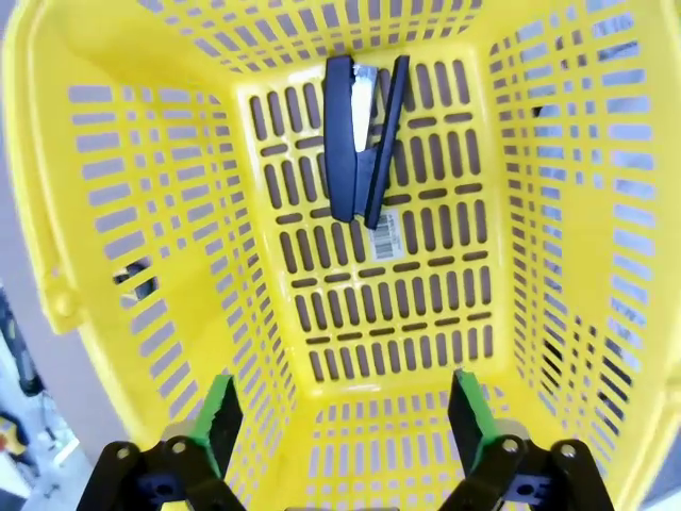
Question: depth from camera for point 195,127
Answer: 8.6 in

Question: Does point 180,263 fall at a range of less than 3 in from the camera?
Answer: no

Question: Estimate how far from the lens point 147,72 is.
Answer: 6.7 in

